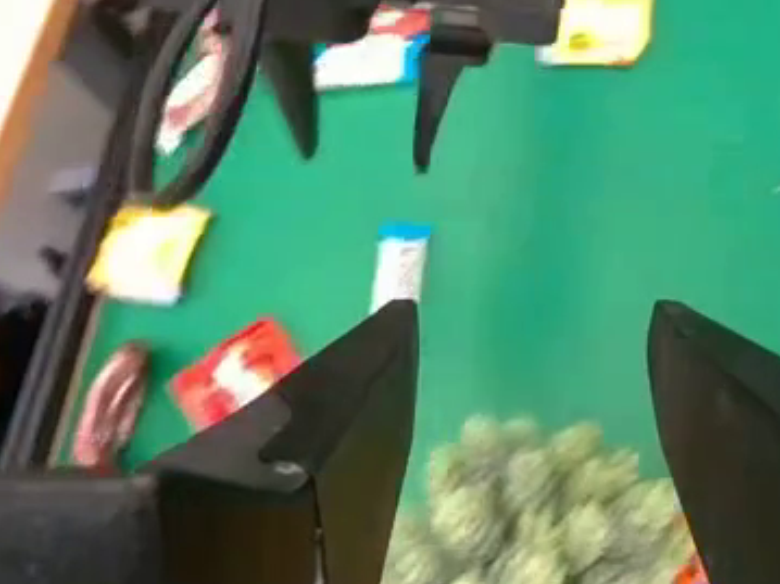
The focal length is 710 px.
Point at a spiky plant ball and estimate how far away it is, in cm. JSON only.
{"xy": [468, 522], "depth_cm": 26.4}
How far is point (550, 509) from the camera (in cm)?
27.2
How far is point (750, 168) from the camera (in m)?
0.465
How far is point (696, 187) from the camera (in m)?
0.465
